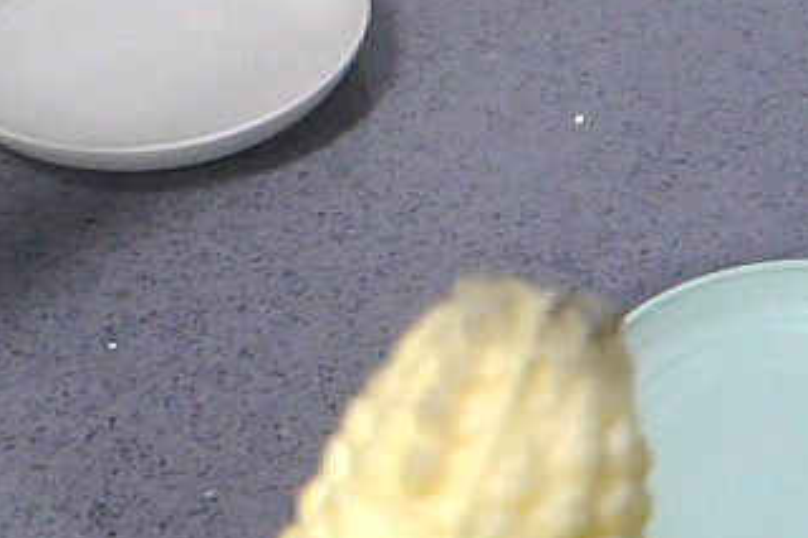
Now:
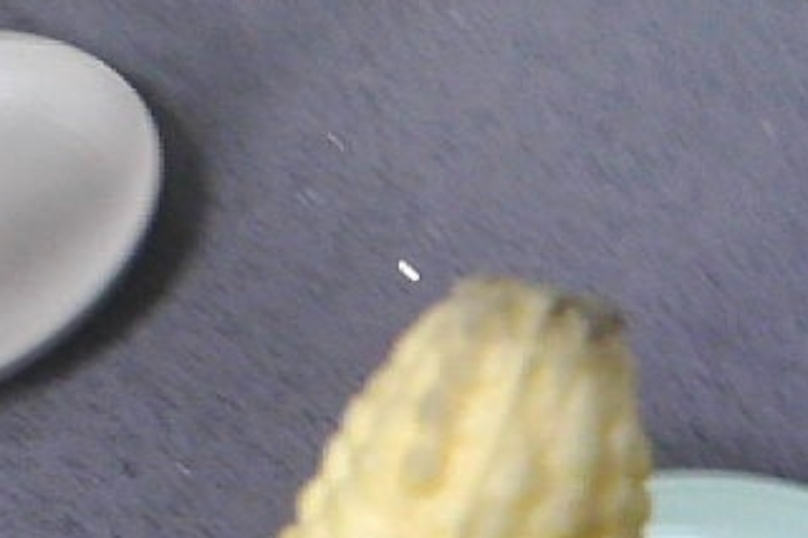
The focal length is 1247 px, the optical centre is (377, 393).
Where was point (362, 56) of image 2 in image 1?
out of view
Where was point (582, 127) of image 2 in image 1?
[728, 31]
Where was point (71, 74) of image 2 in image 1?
out of view
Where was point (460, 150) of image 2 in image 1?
[622, 37]
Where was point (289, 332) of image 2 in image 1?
[477, 153]
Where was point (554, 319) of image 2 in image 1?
moved
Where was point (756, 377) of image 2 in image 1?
out of view
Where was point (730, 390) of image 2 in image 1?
out of view
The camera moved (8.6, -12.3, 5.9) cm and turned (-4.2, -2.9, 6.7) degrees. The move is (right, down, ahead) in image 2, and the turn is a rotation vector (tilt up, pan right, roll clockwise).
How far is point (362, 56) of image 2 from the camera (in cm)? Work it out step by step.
Match in image 1: out of view, so can't triangulate
Estimated depth ≈ 54.1 cm
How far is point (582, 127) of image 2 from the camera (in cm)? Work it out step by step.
Match in image 1: (728, 31)
Lens distortion: small
Corrected for the turn = (728, 31) rotated by (4.2, 2.9, -6.7) degrees = (755, -121)
Shift in y = -121 - 127 = -248 px
Pixels from centre = -121 - 393 = -514 px
Depth = (focal length · move down - pixels from centre · move ahead) / shift = (1247 · (-12.3) - (-514) · 5.9) / (-248) = (-15338.1 - (-3032.6)) / (-248) = -12305.5 / (-248) = 49.6 cm
